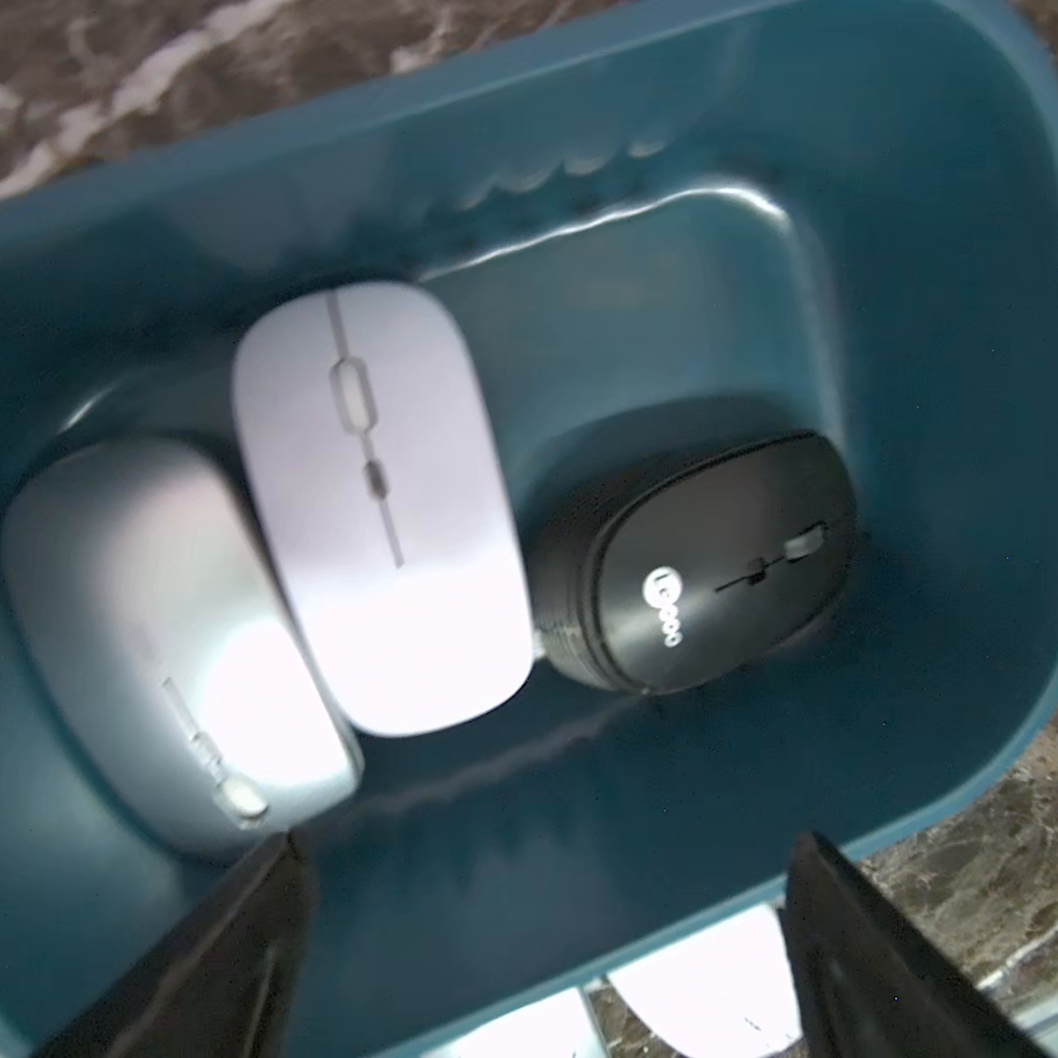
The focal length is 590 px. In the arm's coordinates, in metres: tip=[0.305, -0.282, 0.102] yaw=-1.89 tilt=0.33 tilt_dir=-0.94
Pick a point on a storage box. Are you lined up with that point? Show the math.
Storage box: pixel (1002, 412)
Spot straight below the gripper: (497, 685)
Error right in the picture: about 0.109 m
Error up in the picture: about 0.065 m
Picture right, in the arm's axes = (cos(yaw), sin(yaw)) = (cos(-1.89), sin(-1.89)) = (-0.314, -0.949)
Picture up, in the arm's axes = (-sin(yaw), cos(yaw)) = (0.949, -0.314)
Move = error right * picture right + error up * picture up = 0.109 * (-0.314, -0.949) + 0.065 * (0.949, -0.314) = (0.027, -0.124) m
New position = tip + move = (0.305, -0.282) + (0.027, -0.124) = (0.332, -0.406) m
Length of the move = sqrt(0.027^2 + (-0.124)^2) = 0.127 m
Lined up (within 0.02 m)? 0.127 >= 0.02, so no
